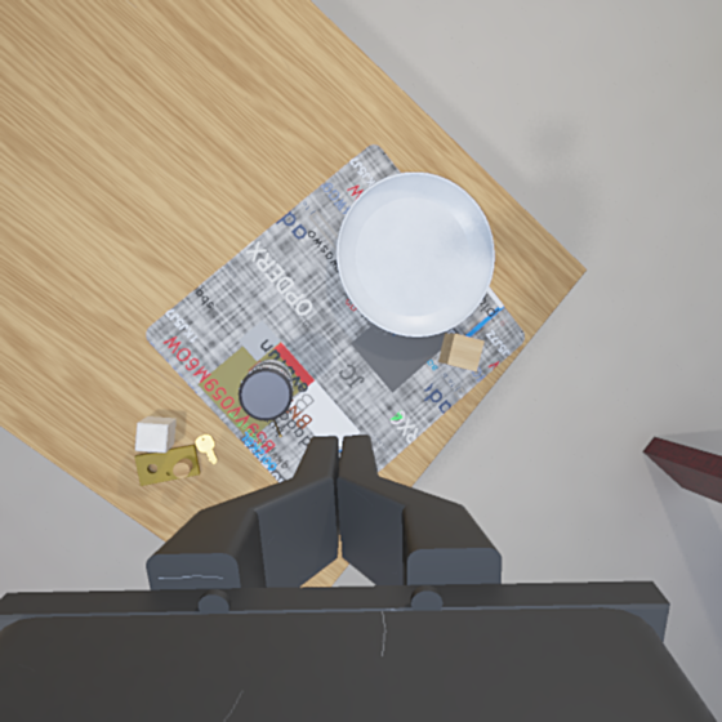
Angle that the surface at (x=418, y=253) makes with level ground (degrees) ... 0
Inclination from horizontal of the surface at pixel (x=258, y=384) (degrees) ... 0
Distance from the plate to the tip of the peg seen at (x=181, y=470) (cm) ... 1.9
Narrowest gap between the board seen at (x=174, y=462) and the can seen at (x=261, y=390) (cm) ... 9.3
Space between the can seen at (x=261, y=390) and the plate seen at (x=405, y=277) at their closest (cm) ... 11.2
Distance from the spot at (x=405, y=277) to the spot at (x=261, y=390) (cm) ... 25.0
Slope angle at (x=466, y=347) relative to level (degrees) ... 0
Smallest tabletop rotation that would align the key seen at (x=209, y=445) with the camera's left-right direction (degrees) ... 68
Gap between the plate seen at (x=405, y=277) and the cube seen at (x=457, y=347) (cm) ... 0.6
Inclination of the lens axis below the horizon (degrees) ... 81
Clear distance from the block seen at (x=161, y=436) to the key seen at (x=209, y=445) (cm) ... 2.6
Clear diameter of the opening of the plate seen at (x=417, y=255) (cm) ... 19.6
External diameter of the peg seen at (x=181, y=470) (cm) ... 1.9
